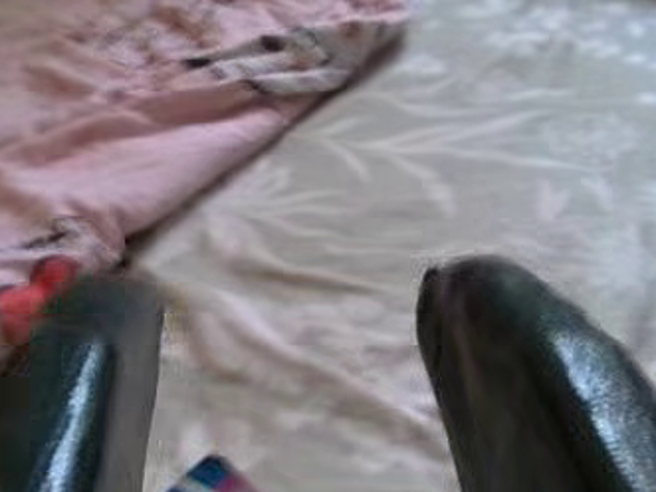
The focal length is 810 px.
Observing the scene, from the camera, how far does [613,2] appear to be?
945mm

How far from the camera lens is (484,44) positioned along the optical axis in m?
0.864

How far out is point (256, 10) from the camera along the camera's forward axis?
0.885 metres

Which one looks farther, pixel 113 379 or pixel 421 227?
pixel 421 227

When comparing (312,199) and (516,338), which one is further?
(312,199)

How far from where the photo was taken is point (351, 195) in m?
0.659

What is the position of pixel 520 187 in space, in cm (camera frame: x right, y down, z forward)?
(15.5, -4.7, 66.7)

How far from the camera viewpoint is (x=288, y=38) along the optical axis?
0.750m

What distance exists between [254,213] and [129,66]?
0.804ft

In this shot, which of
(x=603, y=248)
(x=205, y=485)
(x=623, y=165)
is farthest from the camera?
(x=623, y=165)

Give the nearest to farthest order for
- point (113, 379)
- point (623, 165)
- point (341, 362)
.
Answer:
1. point (113, 379)
2. point (341, 362)
3. point (623, 165)

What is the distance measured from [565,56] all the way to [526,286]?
0.817m

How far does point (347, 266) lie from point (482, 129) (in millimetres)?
229

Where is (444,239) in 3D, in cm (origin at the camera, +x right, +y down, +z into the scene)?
(8.7, -0.4, 61.4)

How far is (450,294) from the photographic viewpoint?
0.093 metres

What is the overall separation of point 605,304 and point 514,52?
38.0cm

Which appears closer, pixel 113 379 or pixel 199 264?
pixel 113 379

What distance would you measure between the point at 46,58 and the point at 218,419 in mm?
481

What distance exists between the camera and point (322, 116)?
29.62 inches

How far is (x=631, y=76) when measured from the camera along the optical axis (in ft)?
2.675

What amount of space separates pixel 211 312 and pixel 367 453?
15.5 centimetres

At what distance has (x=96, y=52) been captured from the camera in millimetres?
796

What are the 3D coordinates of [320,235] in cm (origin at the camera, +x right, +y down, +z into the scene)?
(-0.8, -0.7, 61.6)
